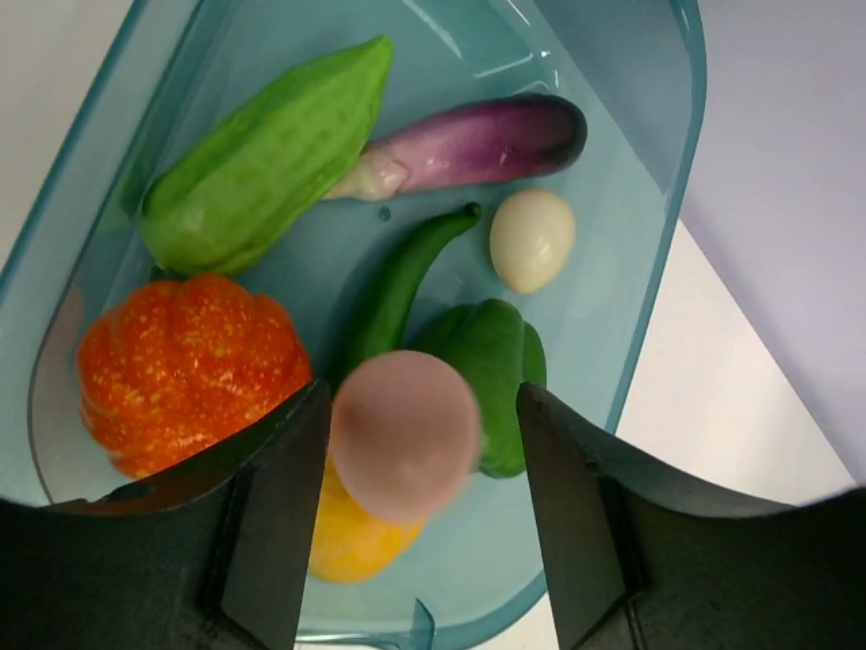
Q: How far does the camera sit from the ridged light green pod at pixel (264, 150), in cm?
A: about 19.8 cm
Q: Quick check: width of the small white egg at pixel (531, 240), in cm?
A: about 4.8 cm
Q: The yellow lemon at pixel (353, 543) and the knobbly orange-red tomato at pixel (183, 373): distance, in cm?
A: about 9.0 cm
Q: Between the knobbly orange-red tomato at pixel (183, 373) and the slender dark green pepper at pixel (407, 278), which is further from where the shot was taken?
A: the slender dark green pepper
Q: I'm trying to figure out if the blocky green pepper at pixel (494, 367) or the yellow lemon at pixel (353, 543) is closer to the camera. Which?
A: the yellow lemon
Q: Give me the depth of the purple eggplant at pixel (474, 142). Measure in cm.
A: about 26.5 cm
